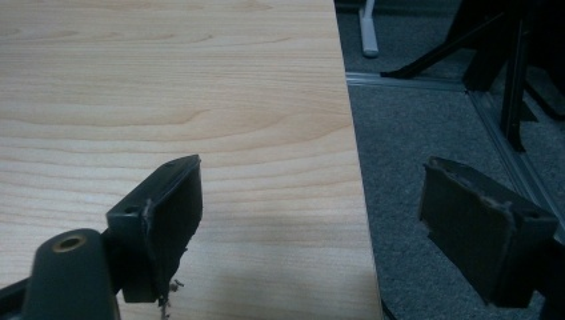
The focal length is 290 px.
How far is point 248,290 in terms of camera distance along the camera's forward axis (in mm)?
108

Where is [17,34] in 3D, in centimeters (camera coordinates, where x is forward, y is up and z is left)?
(24.3, 10.6, 22.3)

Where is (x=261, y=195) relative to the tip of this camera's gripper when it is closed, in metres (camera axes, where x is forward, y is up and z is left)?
(0.025, -0.010, 0.018)

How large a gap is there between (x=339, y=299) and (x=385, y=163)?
0.860 meters

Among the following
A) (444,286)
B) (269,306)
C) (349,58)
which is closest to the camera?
(269,306)

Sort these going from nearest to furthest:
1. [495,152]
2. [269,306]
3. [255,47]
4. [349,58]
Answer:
[269,306]
[255,47]
[495,152]
[349,58]

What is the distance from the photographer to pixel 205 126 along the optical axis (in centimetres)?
17.0

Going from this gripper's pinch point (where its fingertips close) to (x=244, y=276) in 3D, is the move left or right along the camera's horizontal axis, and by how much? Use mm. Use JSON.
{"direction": "left", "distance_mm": 23}

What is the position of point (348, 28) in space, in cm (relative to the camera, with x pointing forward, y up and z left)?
(151.3, 68.6, -34.8)

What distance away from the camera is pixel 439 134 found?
998 mm

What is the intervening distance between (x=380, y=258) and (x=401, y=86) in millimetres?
761

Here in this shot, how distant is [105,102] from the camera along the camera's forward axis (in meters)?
0.183

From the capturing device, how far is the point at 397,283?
0.669 meters

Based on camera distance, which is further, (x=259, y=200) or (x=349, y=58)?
(x=349, y=58)

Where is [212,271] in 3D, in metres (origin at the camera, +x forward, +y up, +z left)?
(0.113, -0.044, 0.027)

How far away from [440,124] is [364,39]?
0.574 m

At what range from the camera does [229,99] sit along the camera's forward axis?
18.7 cm

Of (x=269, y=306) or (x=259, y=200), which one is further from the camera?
(x=259, y=200)

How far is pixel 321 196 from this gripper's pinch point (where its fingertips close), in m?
0.029

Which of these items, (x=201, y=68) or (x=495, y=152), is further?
(x=495, y=152)

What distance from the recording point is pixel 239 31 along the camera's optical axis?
251mm

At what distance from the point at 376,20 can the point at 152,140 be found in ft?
5.638

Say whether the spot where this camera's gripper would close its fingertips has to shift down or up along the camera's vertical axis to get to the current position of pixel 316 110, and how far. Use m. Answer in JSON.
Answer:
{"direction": "up", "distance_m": 0.037}

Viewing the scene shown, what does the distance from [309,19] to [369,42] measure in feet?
3.949

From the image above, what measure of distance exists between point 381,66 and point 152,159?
50.76 inches

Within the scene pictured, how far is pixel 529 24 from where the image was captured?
35.33 inches

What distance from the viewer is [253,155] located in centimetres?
15.4
